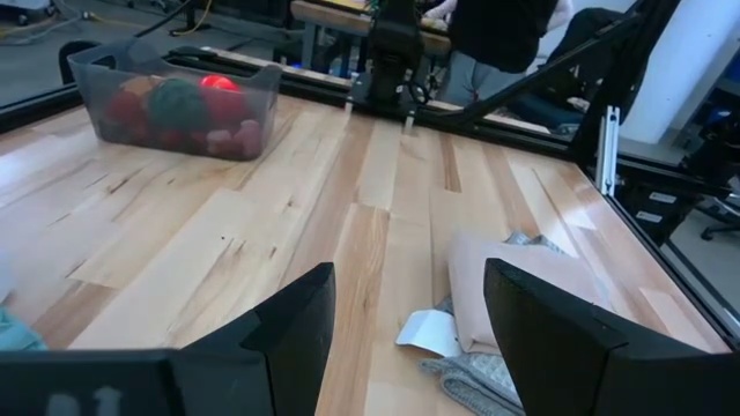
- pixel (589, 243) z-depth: 44.3 centimetres
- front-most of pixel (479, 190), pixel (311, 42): Pixel (479, 190)
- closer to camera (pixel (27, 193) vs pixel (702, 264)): Pixel (27, 193)
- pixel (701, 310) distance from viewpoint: 37.4 centimetres
